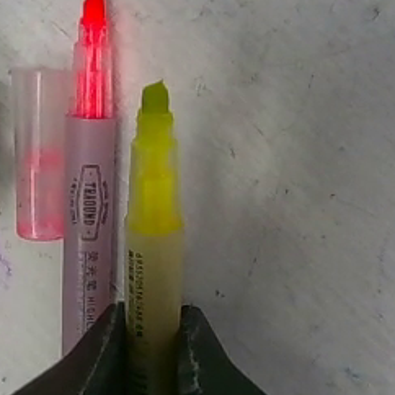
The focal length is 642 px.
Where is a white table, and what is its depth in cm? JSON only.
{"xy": [393, 389], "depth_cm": 13.8}
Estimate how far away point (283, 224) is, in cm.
13.7
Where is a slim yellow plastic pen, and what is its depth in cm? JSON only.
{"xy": [152, 198], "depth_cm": 11.4}
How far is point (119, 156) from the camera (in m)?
0.146
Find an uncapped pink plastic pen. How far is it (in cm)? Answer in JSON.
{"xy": [92, 175], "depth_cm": 14.0}
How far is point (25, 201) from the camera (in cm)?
14.7
